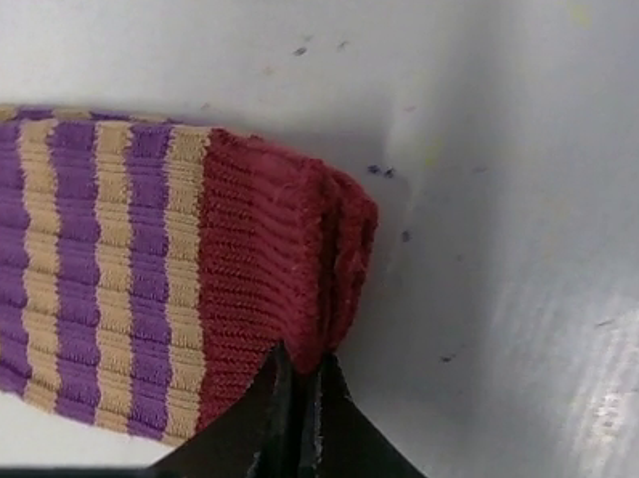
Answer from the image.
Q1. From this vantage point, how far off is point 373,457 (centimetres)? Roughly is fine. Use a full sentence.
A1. The range from the camera to point 373,457 is 8 cm.

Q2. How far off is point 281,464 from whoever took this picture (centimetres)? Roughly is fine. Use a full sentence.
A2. Seen from the camera, point 281,464 lies at a depth of 8 cm.

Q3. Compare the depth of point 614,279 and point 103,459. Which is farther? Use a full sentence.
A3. Checking point 614,279 against point 103,459, the farther from the camera turns out to be point 103,459.

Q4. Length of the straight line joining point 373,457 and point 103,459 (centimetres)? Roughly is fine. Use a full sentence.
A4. The distance of point 373,457 from point 103,459 is about 12 cm.

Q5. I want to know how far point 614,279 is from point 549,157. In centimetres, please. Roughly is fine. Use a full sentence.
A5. Point 614,279 and point 549,157 sit about 3 cm from each other.

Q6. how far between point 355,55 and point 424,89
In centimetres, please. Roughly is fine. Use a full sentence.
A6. Taking depth into account, point 355,55 and point 424,89 are 2 cm apart.

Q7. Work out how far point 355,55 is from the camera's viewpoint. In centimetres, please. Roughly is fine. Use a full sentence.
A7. The depth of point 355,55 is 15 cm.

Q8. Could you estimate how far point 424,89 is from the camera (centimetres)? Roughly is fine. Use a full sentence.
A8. In camera coordinates, point 424,89 has a depth of 14 cm.

